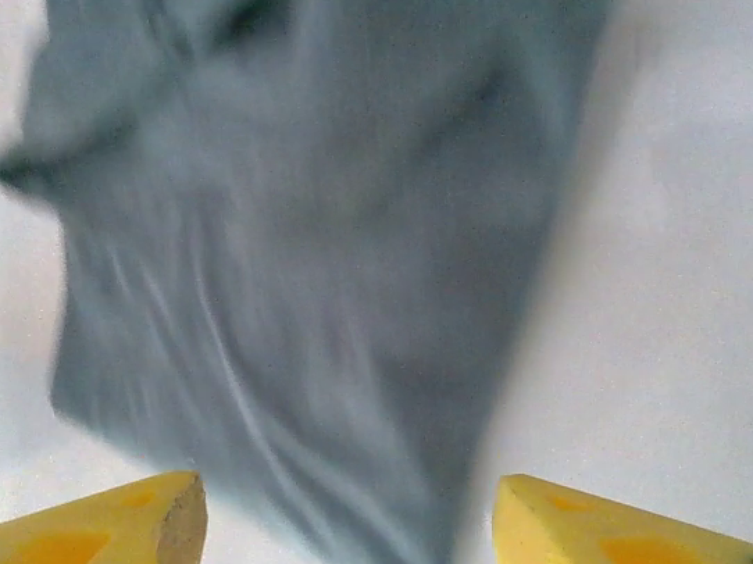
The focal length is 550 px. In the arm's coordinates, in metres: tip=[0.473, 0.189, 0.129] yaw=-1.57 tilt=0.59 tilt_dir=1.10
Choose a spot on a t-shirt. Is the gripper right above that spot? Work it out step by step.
T-shirt: pixel (318, 247)
Going straight down, the gripper lands at: (514, 345)
Gap right in the picture ≈ -0.080 m
Gap up in the picture ≈ 0.028 m
Picture right, in the arm's axes = (cos(yaw), sin(yaw)) = (cos(-1.57), sin(-1.57)) = (0.001, -1.000)
Picture up, in the arm's axes = (-sin(yaw), cos(yaw)) = (1.000, 0.001)
Move = gap right · picture right + gap up · picture up = -0.080 · (0.001, -1.000) + 0.028 · (1.000, 0.001) = (0.028, 0.080) m
Goal = tip + move = (0.473, 0.189) + (0.028, 0.080) = (0.501, 0.269) m
Length of the move = √(0.028² + 0.080²) = 0.085 m
Lined up (within 0.02 m)? 0.085 ≥ 0.02, so no
